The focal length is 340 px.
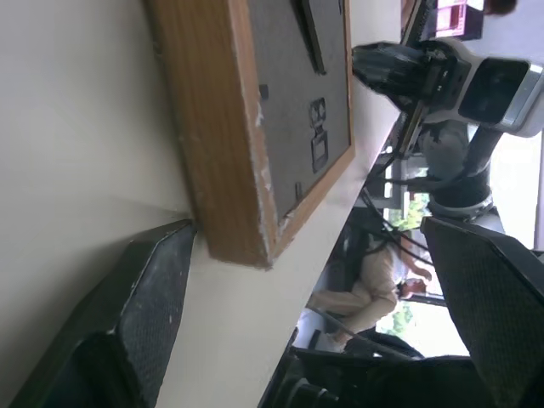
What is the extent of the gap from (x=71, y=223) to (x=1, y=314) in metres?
0.02

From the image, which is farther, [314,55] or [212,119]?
[314,55]

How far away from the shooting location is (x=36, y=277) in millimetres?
68

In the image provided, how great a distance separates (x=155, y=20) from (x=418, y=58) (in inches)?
8.14

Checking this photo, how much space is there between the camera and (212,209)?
3.82 inches

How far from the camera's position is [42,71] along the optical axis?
0.212 feet

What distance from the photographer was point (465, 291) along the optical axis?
0.260 feet

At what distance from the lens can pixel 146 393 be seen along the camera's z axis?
0.210 feet

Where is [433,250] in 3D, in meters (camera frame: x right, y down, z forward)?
(0.048, 0.013, 0.098)

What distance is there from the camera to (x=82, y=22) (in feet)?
0.23

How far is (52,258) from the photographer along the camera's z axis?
71 mm

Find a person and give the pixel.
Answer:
(373, 281)

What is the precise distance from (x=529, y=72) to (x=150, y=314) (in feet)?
0.89

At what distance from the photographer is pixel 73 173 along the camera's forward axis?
7.2 centimetres

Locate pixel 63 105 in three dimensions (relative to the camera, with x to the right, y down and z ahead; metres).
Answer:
(-0.043, -0.021, 0.068)

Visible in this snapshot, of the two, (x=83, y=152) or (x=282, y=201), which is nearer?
(x=83, y=152)

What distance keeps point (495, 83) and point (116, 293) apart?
27.1 cm
